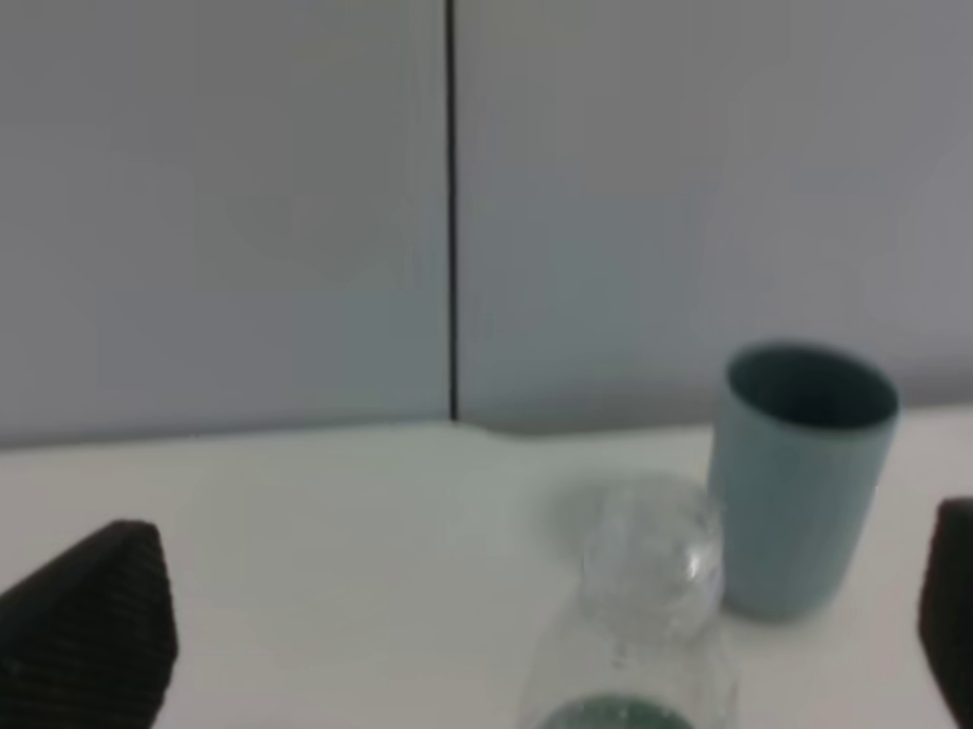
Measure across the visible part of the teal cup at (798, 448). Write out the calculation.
Real size ≈ 12.7 cm
Endpoints: (756, 617), (824, 348)
Apparent size = √((824 - 756)² + (617 - 348)²) = 277 px
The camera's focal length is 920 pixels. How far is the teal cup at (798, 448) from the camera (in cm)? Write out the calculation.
Distance = focal length · real size / apparent size = 920 · 12.7 / 277 = 42.2 cm
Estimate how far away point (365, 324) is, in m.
0.53
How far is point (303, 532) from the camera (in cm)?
44.1
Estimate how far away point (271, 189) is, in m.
0.48
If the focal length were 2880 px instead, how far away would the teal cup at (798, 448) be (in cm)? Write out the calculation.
Distance = focal length · real size / apparent size = 2880 · 12.7 / 277 = 132.0 cm
